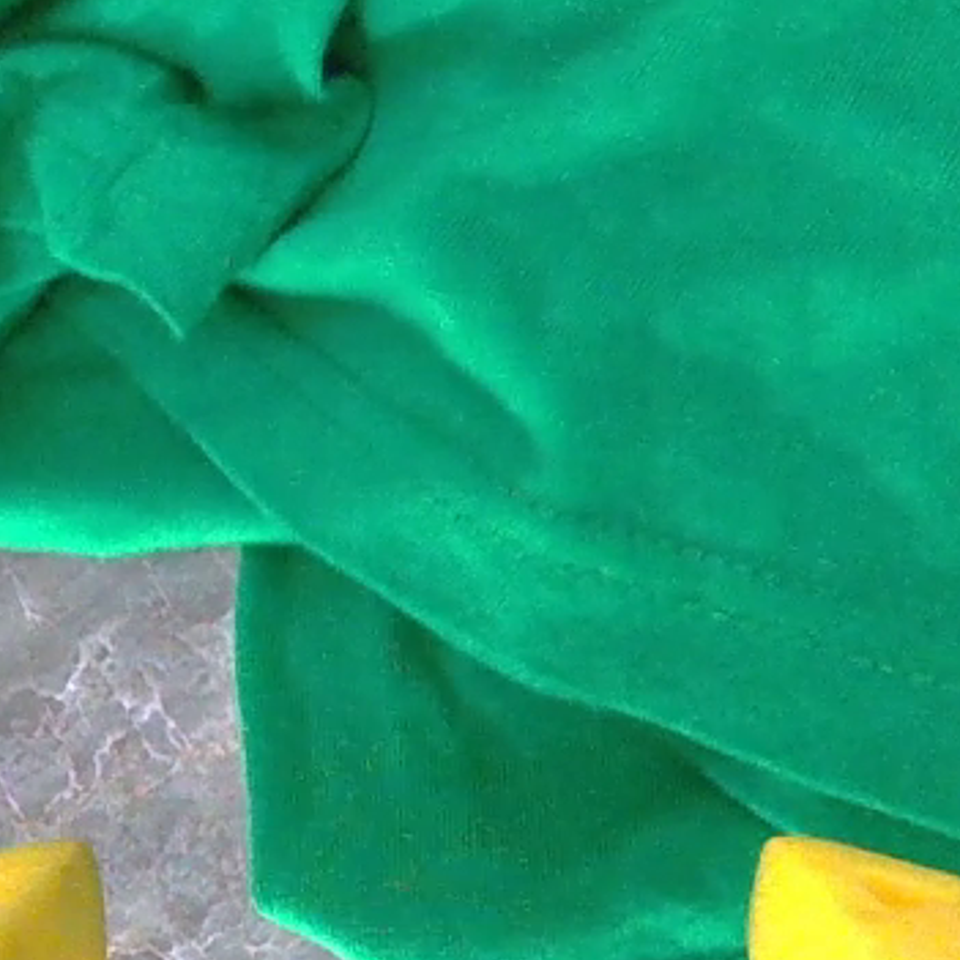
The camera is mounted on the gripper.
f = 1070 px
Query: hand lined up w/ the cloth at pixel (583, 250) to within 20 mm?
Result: No.
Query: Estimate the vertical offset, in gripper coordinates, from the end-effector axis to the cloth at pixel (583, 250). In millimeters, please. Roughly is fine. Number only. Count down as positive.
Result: -40
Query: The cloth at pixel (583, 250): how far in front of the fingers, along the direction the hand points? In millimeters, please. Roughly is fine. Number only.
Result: 66
